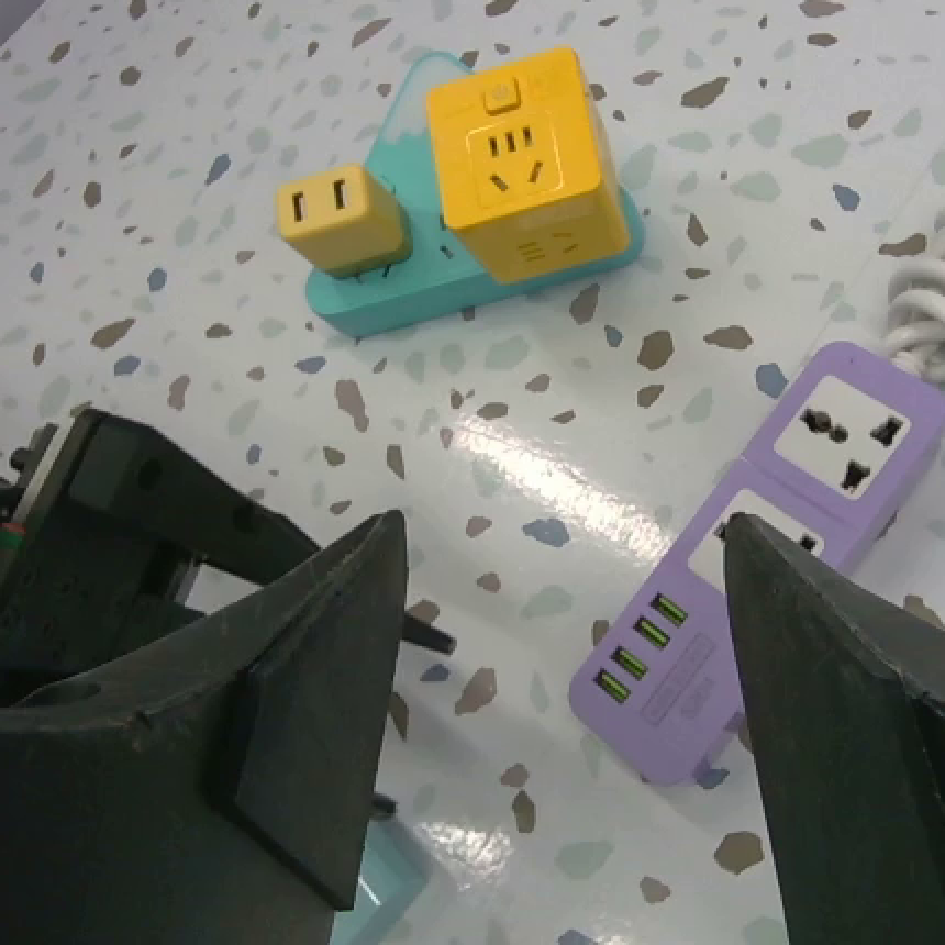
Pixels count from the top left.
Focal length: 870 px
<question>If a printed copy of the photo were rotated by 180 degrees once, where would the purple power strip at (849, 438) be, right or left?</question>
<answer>left</answer>
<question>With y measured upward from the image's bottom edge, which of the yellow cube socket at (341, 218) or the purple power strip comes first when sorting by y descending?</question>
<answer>the yellow cube socket</answer>
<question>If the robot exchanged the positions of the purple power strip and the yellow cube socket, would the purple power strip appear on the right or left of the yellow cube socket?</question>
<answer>left</answer>
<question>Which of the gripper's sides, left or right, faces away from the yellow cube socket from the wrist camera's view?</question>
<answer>right</answer>
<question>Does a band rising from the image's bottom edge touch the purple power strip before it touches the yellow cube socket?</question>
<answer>yes</answer>
